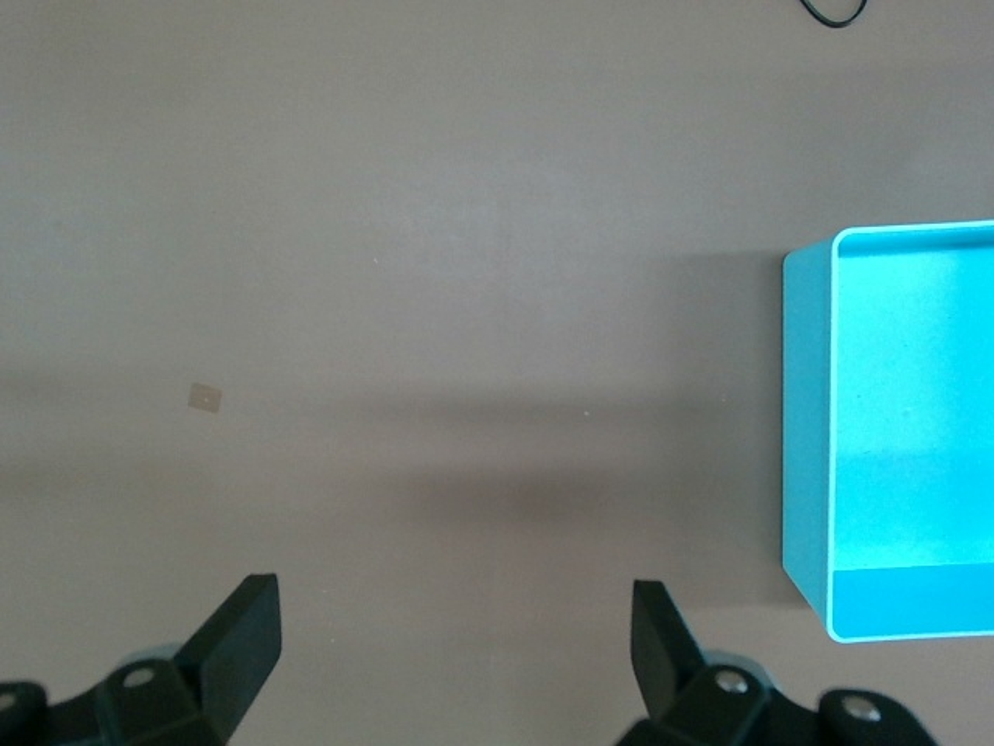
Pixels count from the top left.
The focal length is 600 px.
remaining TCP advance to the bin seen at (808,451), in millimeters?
324 mm
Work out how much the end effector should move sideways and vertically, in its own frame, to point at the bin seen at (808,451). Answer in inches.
10.5 in to the right, 1.6 in down
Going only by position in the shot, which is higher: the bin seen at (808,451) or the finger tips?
the bin seen at (808,451)
